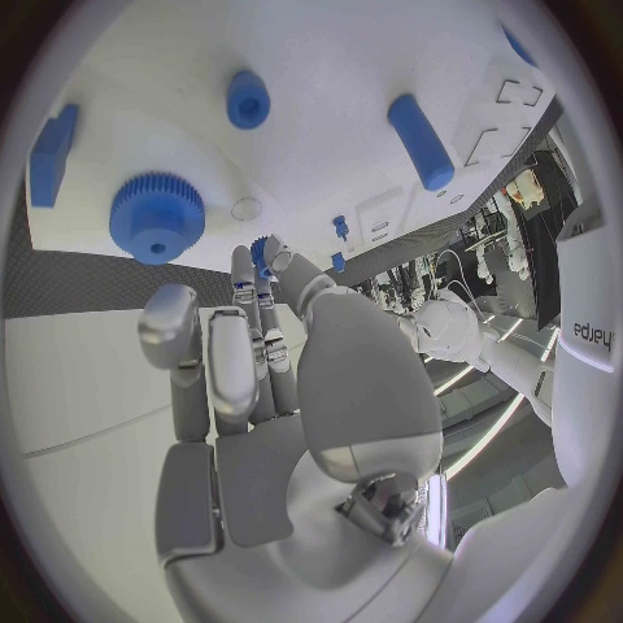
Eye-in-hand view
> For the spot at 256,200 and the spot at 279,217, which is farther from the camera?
spot at 279,217
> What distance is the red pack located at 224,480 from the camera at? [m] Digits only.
not in the image
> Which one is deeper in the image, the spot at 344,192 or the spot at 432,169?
spot at 344,192
